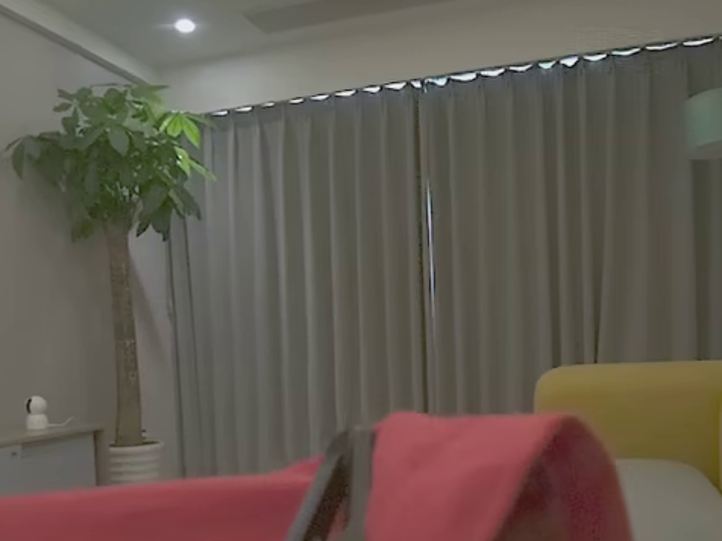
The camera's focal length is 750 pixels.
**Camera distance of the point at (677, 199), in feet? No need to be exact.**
I'd estimate 11 ft.

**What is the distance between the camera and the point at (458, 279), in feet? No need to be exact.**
Around 12 ft.

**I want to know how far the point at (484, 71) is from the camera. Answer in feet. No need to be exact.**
I'd estimate 12 ft.

